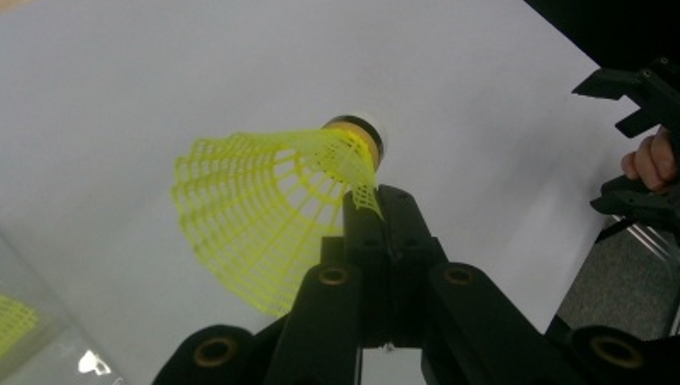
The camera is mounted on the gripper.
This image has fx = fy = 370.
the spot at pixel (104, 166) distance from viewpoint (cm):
27
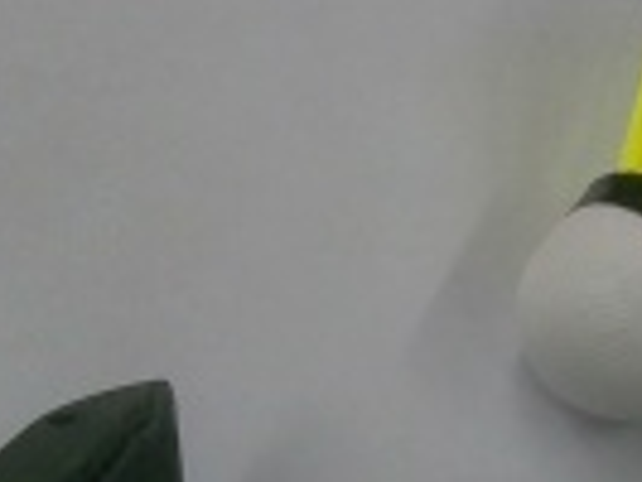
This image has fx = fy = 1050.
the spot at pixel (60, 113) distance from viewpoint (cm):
16
